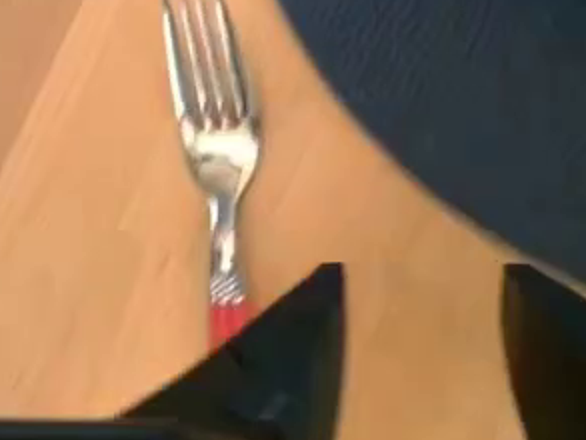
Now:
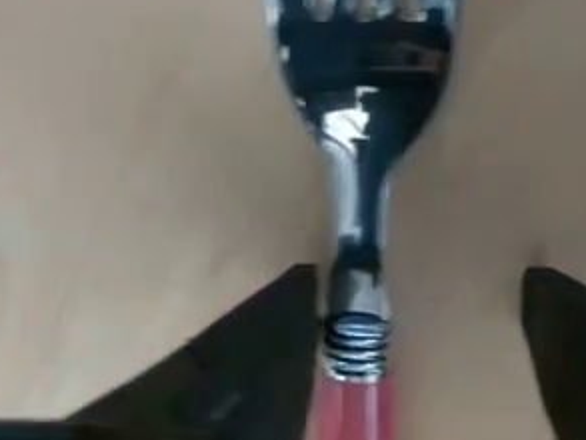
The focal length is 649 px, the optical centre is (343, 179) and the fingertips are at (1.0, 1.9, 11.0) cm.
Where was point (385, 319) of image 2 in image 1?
[241, 273]
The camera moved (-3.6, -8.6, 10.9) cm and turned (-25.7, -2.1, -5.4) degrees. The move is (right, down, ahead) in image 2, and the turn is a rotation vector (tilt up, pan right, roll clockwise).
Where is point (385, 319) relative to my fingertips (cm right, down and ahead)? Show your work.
In image 1: (241, 273)
Lens distortion: small
Without the rotation = (241, 273) rotated by (25.7, 2.1, 5.4) degrees = (268, -34)
Parallax in y = -34 - 319 = -353 px
Pixels from centre = -34 - 179 = -213 px
Depth = (focal length · move down - pixels from centre · move ahead) / parallax = (649 · (-8.6) - (-213) · 10.9) / (-353) = (-5581.4 - (-2321.7)) / (-353) = -3259.7 / (-353) = 9.2 cm
Right of the camera = (x - centre x) · depth / focal length = (385 - 343) · 9.2 / 649 = 0.6 cm
Down from the camera = (y - centre y) · depth / focal length = (319 - 179) · 9.2 / 649 = 2.0 cm
From the fingertips = (right, down, depth) - fingertips = (0.6, 2.0, 9.2) - (1.0, 1.9, 11.0) = (-0.4, 0.1, -1.8) cm
Would closing now pinch that exact spot? yes
